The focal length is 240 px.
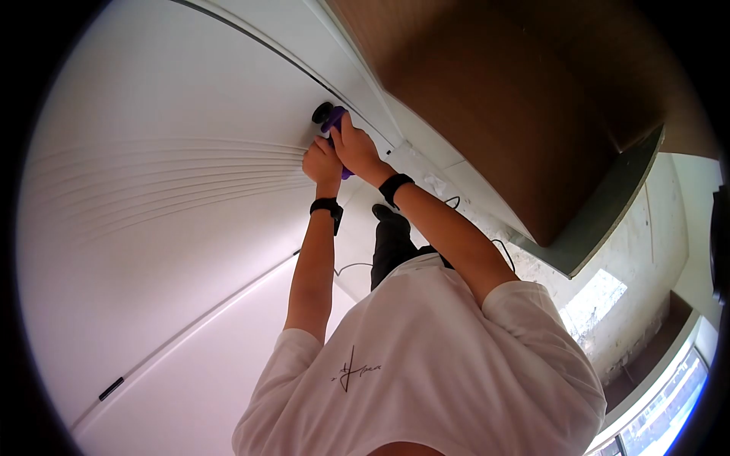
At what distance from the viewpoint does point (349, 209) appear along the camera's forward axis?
152.9 centimetres

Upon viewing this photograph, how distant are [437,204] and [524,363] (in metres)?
0.29

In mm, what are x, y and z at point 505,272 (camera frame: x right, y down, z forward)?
(197, 42, 306)

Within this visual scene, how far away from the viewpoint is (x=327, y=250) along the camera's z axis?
0.44 m

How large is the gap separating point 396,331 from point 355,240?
128.0 centimetres

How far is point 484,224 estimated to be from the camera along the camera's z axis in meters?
1.31

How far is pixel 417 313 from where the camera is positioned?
32.0cm

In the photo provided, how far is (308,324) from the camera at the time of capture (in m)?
0.35

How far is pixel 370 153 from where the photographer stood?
1.394 ft

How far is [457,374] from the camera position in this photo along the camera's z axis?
197mm

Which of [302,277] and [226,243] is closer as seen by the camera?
[302,277]

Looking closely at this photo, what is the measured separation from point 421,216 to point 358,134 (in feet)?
0.66

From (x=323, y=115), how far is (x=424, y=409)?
50.4cm

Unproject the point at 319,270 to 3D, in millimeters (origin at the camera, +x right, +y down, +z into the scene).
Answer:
(-94, 47, 410)

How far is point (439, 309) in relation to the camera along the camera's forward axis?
1.017 feet

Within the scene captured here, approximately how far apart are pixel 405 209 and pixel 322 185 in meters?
0.19

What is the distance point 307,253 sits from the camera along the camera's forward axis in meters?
0.42

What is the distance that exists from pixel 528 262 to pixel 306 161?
1.50m

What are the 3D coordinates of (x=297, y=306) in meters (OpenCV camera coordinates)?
(-0.126, 0.105, 0.371)
